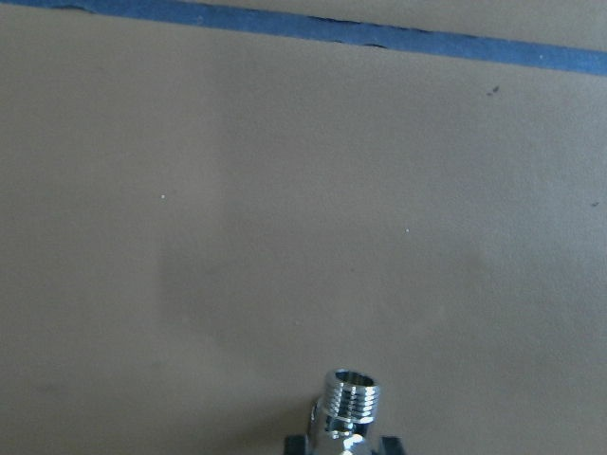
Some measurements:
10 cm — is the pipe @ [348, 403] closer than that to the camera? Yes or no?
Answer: no
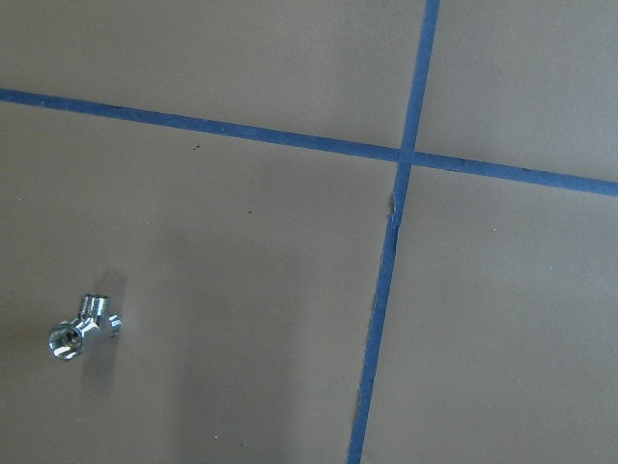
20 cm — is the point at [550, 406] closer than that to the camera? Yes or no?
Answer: no
